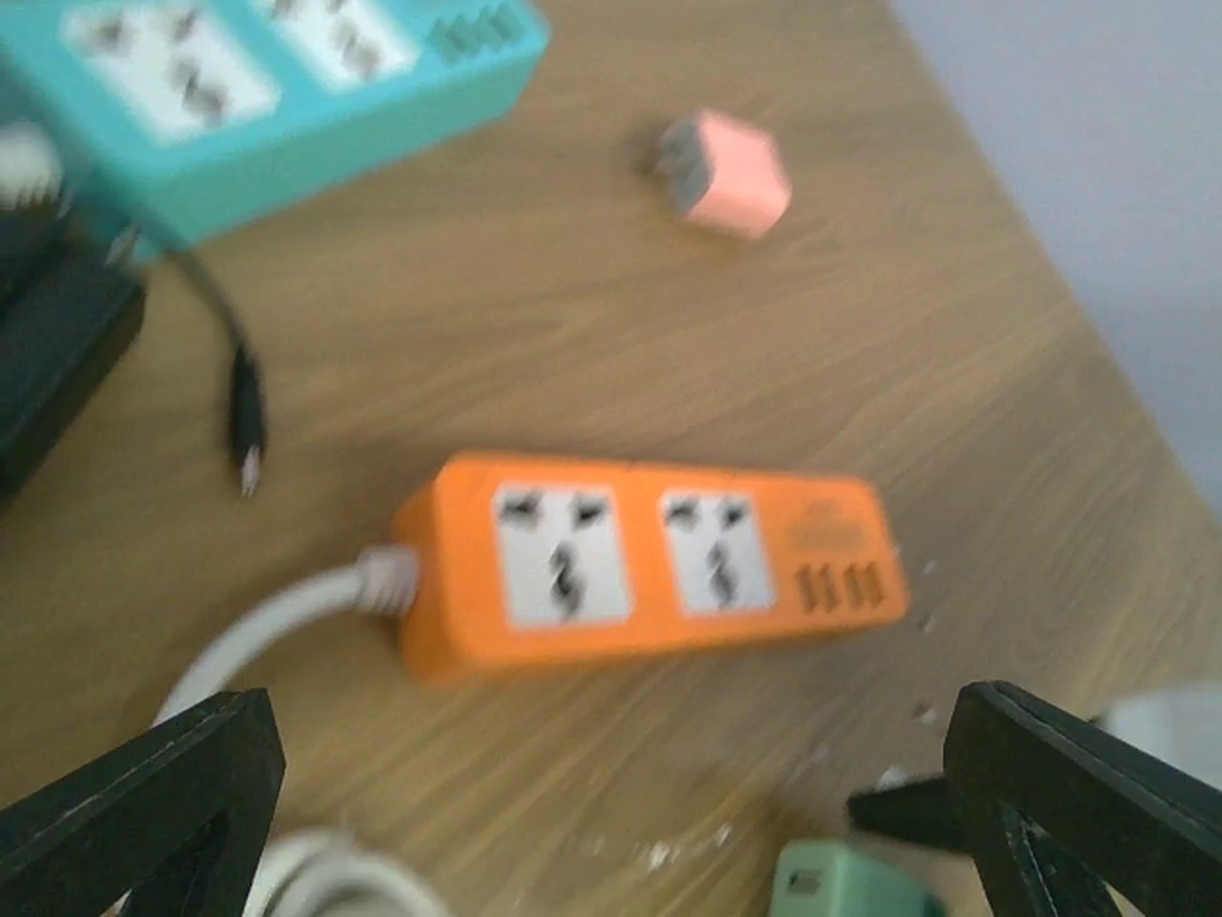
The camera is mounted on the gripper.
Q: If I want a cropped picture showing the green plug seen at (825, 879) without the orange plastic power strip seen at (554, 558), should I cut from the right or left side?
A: left
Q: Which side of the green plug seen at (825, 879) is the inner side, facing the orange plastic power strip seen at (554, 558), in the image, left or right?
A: left
